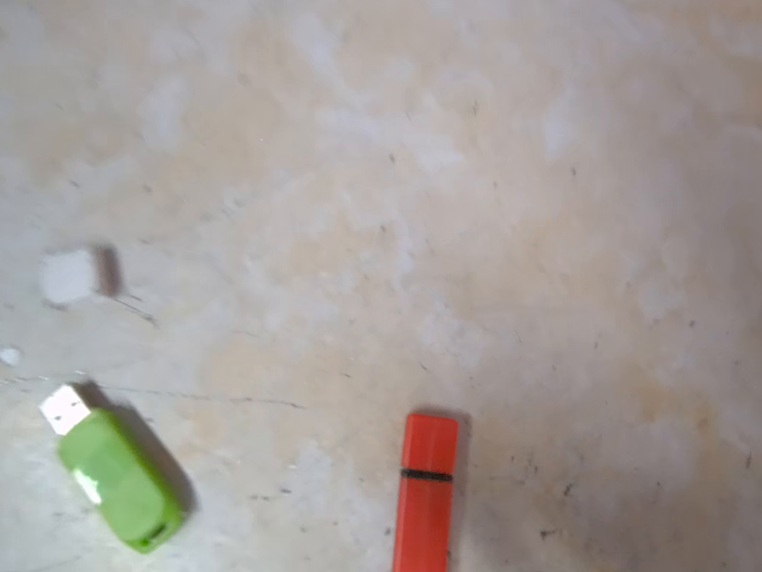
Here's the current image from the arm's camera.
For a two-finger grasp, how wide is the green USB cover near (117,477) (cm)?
I'd say 2.0 centimeters.
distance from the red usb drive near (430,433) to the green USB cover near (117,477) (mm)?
~99 millimeters
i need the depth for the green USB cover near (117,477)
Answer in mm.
Somewhere near 151 millimeters.
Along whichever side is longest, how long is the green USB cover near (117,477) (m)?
0.044 meters.
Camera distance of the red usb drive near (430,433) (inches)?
6.2 inches.
